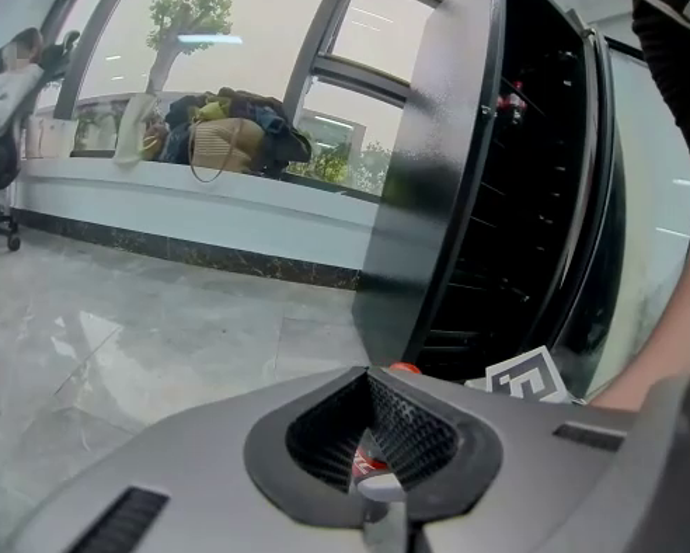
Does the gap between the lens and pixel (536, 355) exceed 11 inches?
No.

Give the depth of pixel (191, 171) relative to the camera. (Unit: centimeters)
I'd say 66.0 centimeters.

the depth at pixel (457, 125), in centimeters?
It's roughly 26.8 centimeters from the lens.

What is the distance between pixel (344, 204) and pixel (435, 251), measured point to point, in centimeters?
I get 57.0 centimeters.

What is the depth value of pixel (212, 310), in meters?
About 0.570 meters.

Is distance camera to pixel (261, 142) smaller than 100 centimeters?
Yes.

